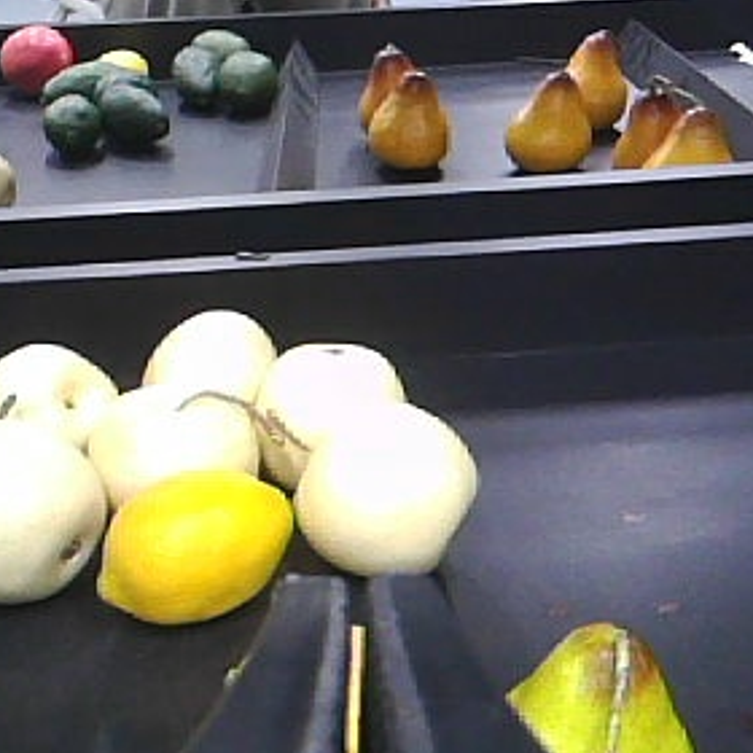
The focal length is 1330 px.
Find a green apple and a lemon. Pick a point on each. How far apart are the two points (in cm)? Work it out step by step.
Green apple: pixel (9, 504), depth ≈ 58.9 cm
Lemon: pixel (200, 539), depth ≈ 57.8 cm
Gap across the image ≈ 8.6 cm
Depth gap = 58.9 − 57.8 = 1.1 cm
Distance = √(gap across the image² + depth gap²) = √(8.6² + 1.1²) = 8.7 cm
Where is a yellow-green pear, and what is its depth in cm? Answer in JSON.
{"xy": [601, 705], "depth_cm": 42.7}
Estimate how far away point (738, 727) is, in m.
0.526
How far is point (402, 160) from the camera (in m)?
1.210
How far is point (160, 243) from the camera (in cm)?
92.7
